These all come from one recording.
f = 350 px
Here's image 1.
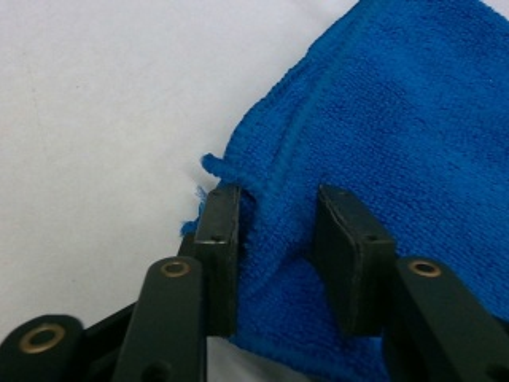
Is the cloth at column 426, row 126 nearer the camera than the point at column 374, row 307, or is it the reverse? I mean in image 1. The point at column 374, row 307.
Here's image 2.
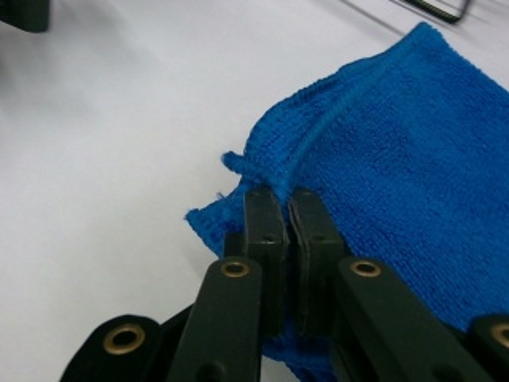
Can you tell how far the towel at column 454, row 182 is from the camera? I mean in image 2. 12.4 cm.
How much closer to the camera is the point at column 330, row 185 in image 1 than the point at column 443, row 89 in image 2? 5.5 cm.
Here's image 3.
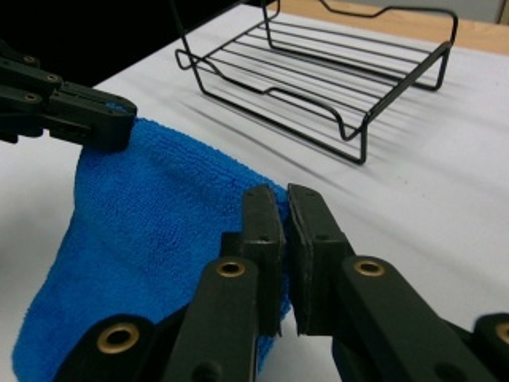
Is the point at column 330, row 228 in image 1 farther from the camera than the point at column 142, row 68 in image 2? Nope.
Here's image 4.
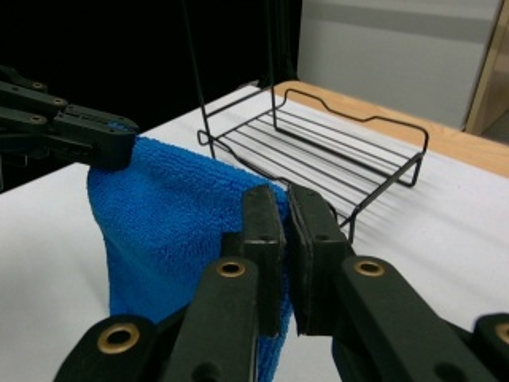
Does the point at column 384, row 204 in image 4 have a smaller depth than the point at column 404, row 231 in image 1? Nope.
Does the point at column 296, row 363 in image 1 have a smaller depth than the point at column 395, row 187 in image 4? Yep.
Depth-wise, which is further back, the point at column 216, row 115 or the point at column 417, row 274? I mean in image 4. The point at column 216, row 115.
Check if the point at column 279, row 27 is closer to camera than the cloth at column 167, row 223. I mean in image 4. Nope.
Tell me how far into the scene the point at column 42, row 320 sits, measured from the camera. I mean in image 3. 18.0 cm.
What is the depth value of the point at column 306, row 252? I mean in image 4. 7.8 cm.
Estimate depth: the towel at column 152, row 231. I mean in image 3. 16.7 cm.
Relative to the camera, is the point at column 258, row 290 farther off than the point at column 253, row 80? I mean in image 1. Nope.
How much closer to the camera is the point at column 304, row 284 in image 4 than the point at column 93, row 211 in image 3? 10.0 cm.
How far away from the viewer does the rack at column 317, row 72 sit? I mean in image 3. 34.9 cm.
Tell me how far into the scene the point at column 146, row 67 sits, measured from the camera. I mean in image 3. 44.1 cm.
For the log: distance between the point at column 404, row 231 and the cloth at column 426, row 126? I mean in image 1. 3.9 cm.
